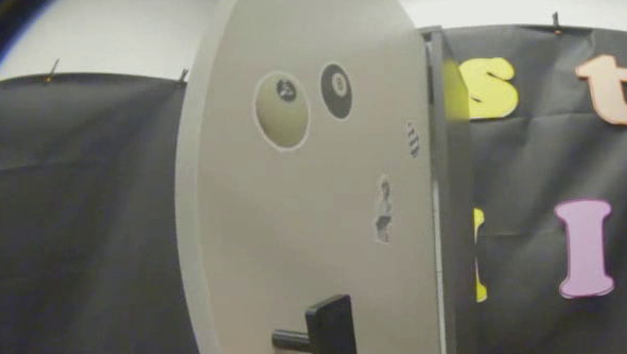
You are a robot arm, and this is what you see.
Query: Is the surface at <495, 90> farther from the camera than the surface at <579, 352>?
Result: Yes
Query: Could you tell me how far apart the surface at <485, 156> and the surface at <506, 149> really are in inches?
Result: 2.5
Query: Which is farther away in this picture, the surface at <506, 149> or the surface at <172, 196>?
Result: surface at <172, 196>
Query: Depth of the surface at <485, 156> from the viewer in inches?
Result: 32.8
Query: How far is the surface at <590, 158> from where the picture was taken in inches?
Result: 26.6
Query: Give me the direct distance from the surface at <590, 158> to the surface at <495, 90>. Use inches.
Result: 13.6
